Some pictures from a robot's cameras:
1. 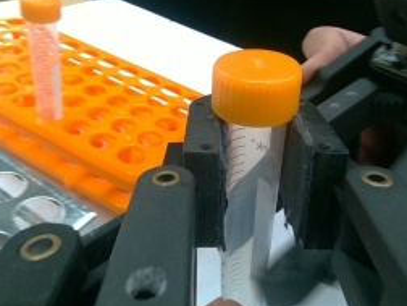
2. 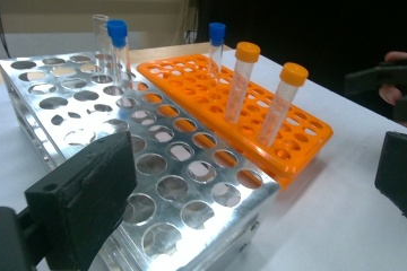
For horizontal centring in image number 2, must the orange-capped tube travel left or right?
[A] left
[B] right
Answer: [A]
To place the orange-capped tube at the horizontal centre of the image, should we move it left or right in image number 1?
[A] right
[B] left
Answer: [A]
